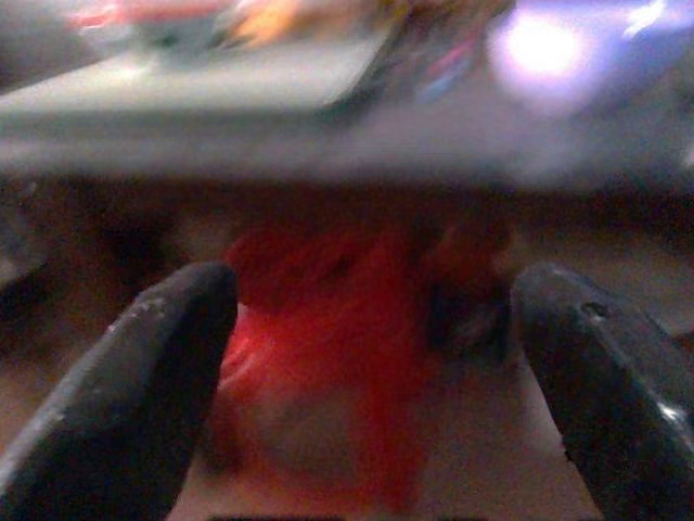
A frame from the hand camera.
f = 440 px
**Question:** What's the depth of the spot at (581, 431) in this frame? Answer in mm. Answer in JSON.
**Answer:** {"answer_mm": 75}

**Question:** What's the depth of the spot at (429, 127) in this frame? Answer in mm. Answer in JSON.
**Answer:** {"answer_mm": 305}

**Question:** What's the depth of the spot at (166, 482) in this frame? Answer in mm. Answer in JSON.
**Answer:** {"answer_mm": 69}

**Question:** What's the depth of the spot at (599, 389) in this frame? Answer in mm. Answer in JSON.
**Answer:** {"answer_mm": 69}

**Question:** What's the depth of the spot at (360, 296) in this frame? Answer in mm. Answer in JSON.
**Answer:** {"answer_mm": 524}

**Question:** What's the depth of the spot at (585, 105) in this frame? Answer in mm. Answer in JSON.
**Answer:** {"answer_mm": 299}

